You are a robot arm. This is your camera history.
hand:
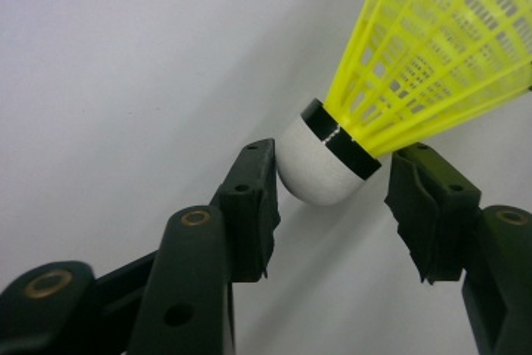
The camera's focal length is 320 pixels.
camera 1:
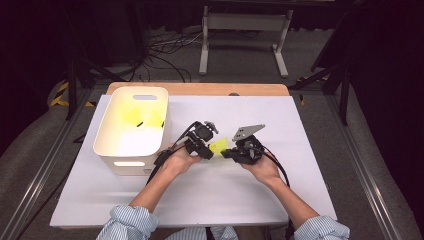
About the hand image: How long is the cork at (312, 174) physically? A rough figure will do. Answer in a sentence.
The overall length of the cork at (312, 174) works out to 0.02 meters.
